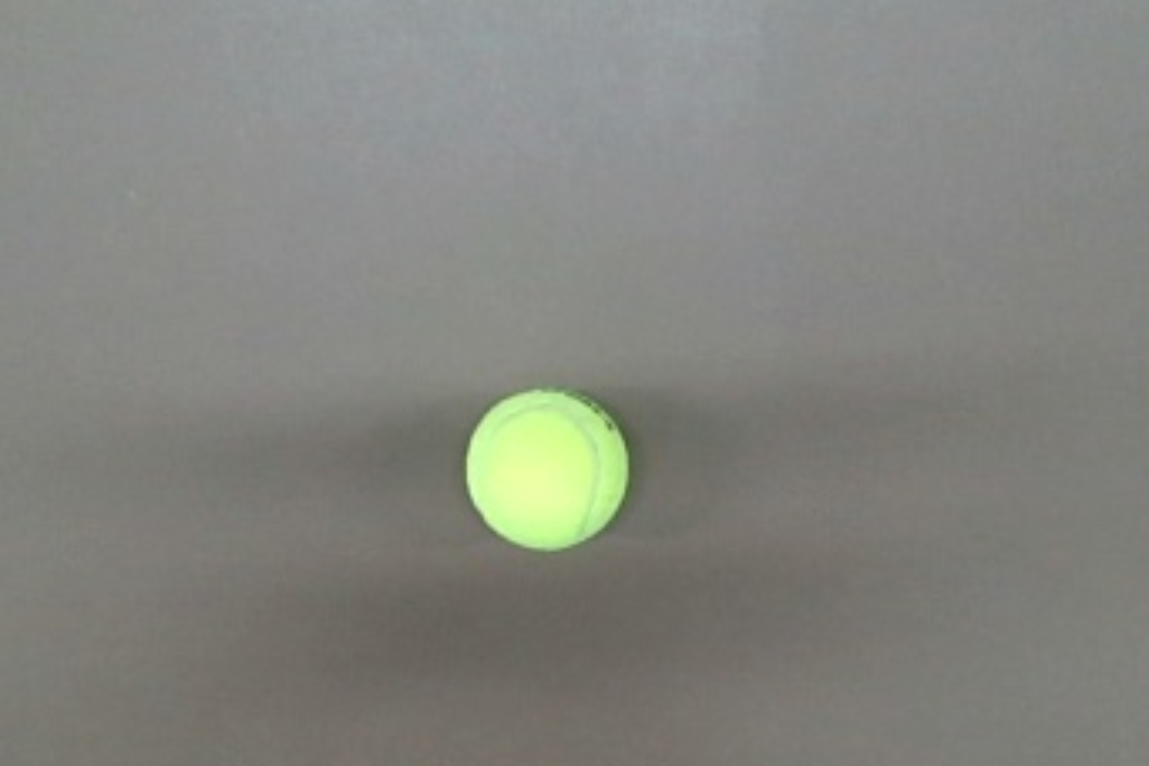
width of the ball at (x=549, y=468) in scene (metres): 0.062
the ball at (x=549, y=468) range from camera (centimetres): 48.5
